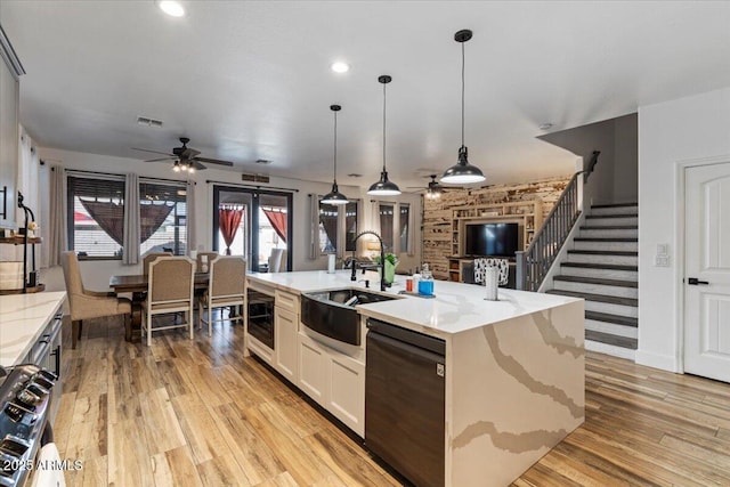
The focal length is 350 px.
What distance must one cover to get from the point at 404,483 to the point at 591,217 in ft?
18.0

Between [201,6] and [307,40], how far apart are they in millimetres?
657

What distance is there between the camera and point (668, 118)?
136 inches

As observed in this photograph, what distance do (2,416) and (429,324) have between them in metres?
1.47

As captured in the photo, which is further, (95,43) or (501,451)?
(95,43)

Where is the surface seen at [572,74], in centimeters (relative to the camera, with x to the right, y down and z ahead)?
(170, -139, 284)

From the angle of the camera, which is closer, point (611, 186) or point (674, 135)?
point (674, 135)

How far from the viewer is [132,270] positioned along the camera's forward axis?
19.6 feet

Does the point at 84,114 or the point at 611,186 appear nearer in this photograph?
the point at 84,114

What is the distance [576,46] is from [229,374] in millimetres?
3960

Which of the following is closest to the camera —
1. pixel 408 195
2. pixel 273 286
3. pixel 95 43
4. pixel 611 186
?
pixel 95 43

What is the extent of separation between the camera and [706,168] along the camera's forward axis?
328cm

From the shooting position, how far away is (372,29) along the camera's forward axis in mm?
2221

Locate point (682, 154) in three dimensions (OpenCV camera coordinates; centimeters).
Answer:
(310, -87, 338)

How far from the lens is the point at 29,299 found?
2.35 meters

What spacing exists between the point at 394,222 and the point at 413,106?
6.07 m

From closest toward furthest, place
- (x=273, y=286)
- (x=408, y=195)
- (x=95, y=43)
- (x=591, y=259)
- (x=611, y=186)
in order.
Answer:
(x=95, y=43) < (x=273, y=286) < (x=591, y=259) < (x=611, y=186) < (x=408, y=195)

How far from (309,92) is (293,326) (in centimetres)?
213

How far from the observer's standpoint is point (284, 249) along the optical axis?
22.9ft

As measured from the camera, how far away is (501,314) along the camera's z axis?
76.8 inches

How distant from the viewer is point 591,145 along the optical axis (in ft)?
19.1

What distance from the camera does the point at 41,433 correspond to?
1.01m

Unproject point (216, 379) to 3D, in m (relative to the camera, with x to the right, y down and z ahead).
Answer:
(-1.40, 1.27, 3.25)
